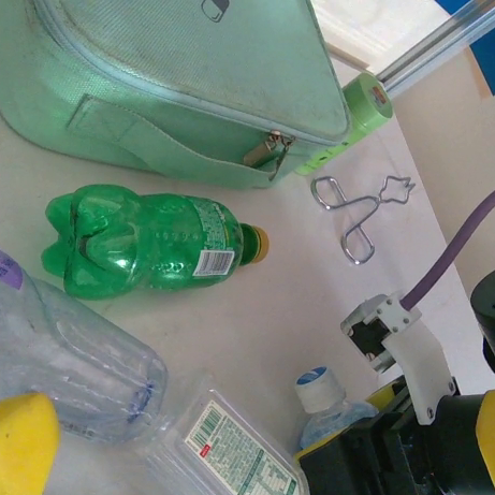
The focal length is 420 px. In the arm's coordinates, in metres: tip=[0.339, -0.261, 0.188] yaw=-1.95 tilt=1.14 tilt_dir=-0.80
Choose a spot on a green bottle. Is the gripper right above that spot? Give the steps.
Green bottle: pixel (146, 243)
Going straight down, the gripper lands at: (34, 463)
Gap right in the image ≈ 0.014 m
Gap up in the image ≈ 0.103 m
Image right, in the arm's axes = (cos(yaw), sin(yaw)) = (cos(-1.95), sin(-1.95)) = (-0.370, -0.929)
Image up, in the arm's axes = (-sin(yaw), cos(yaw)) = (0.929, -0.370)
Move = gap right × image right + gap up × image up = 0.014 × (-0.370, -0.929) + 0.103 × (0.929, -0.370) = (0.091, -0.051) m
Target = tip + move = (0.339, -0.261) + (0.091, -0.051) = (0.430, -0.312) m
Distance to move = √(0.091² + (-0.051)²) = 0.104 m
Lined up (within 0.02 m)? 0.104 ≥ 0.02, so no
